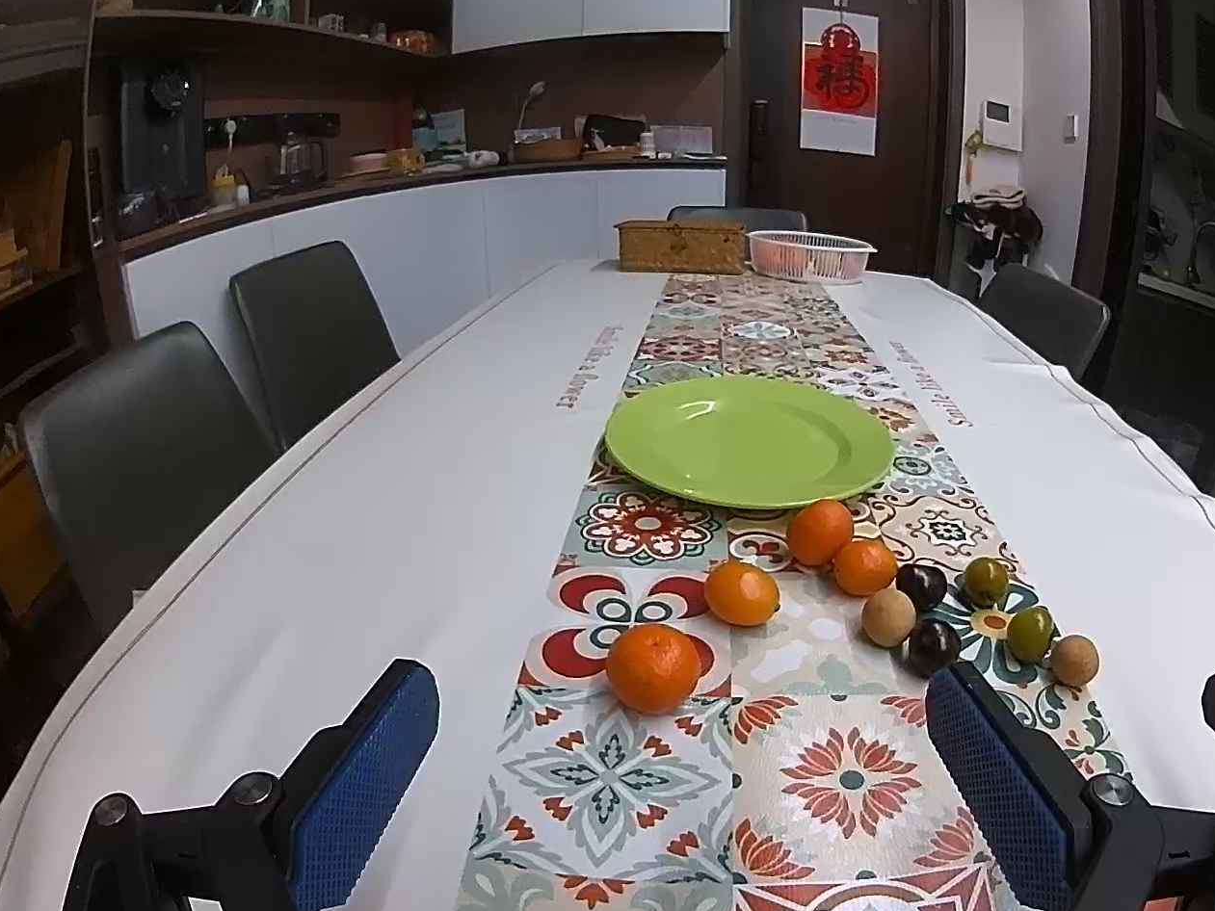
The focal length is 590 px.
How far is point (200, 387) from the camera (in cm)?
64.3
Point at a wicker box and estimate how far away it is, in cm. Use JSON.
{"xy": [648, 244], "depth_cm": 110.3}
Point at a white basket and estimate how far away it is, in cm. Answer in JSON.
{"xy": [798, 257], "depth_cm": 107.1}
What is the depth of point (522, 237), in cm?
198.3
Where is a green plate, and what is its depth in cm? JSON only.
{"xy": [761, 444], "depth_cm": 45.6}
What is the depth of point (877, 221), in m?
2.300
